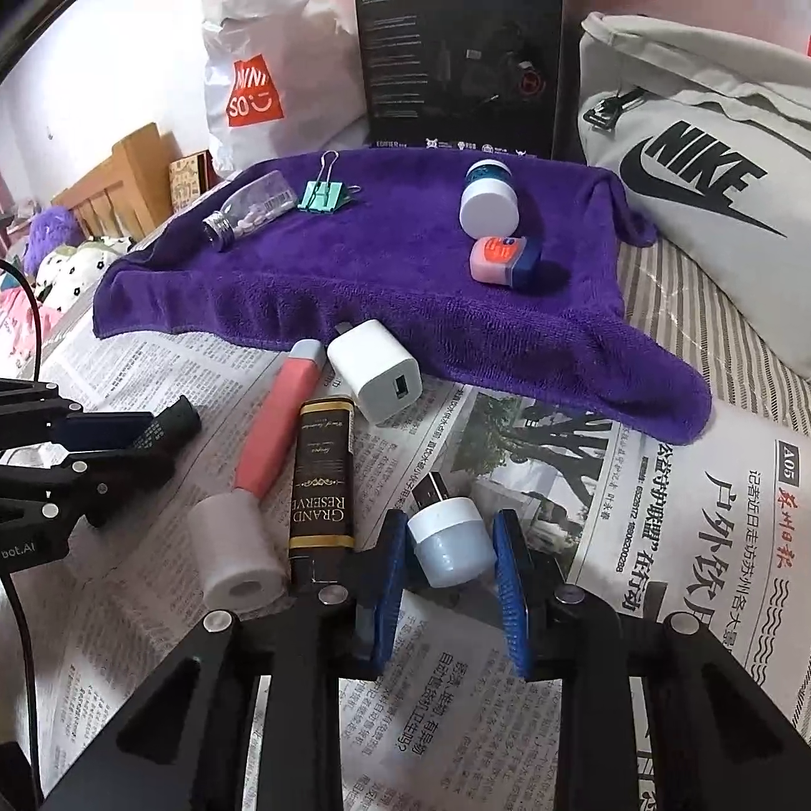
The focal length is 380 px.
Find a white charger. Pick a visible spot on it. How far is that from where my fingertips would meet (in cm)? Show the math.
Where the fingertips would meet: pixel (454, 529), depth ~ 12.9 cm
White charger: pixel (382, 375), depth ~ 13.4 cm
Ahead = object depth - fingertip depth = 13.4 - 12.9 = 0.5 cm
Right of the fingertips ~ -2.5 cm
Down from the fingertips ~ -5.4 cm
Straight-line distance = sqrt(ahead**2 + right**2 + down**2) = sqrt(0.5**2 + (-2.5)**2 + (-5.4)**2) = 6.0 cm
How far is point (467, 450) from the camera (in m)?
0.144
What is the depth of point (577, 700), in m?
0.049
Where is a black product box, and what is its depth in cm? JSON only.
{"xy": [468, 100], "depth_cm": 27.3}
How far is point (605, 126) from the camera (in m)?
0.224
